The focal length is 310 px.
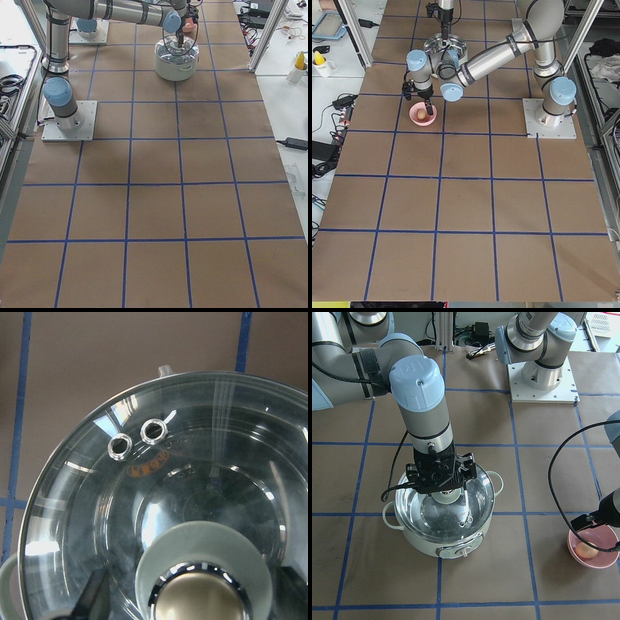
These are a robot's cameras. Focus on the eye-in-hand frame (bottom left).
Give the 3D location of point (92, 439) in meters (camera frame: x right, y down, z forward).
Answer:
(-0.041, -0.018, 0.208)

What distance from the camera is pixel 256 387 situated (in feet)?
0.599

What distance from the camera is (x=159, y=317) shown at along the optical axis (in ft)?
1.060

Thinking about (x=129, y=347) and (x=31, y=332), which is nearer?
(x=129, y=347)

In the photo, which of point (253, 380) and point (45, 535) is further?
point (45, 535)

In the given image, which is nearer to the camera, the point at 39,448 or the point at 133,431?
the point at 133,431

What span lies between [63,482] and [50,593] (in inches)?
2.95

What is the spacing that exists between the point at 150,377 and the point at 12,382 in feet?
0.530

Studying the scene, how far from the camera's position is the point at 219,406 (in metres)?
0.202

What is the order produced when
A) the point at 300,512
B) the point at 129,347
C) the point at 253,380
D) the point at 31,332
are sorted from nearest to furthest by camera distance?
the point at 253,380 < the point at 300,512 < the point at 129,347 < the point at 31,332

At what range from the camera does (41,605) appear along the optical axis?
205mm

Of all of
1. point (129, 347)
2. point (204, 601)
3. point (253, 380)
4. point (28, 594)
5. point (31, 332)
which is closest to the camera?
point (204, 601)

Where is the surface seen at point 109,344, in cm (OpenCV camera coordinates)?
(-4.8, -13.2, 33.5)

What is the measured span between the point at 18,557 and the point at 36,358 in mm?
239

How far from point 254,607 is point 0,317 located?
394mm

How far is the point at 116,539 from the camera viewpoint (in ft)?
0.848

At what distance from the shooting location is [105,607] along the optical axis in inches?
5.35

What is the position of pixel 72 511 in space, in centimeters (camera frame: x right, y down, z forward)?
(-5.7, 3.2, 21.9)

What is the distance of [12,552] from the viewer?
0.363 metres

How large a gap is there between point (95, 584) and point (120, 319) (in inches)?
11.36

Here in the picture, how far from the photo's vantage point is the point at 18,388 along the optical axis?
357mm

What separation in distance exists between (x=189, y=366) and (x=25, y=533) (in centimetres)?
22.2

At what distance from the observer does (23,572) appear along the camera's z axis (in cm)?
20.3
